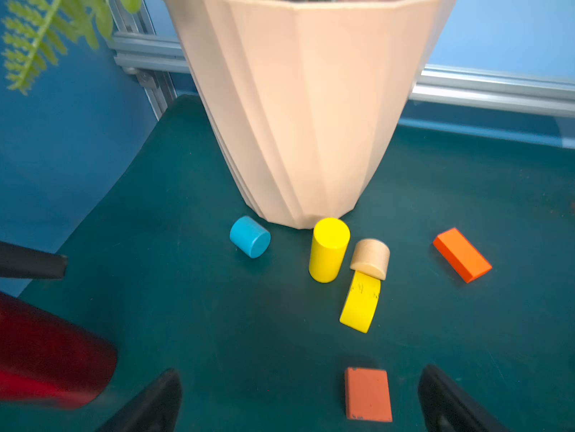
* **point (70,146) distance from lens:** 298mm
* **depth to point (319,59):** 124mm
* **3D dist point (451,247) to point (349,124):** 165mm
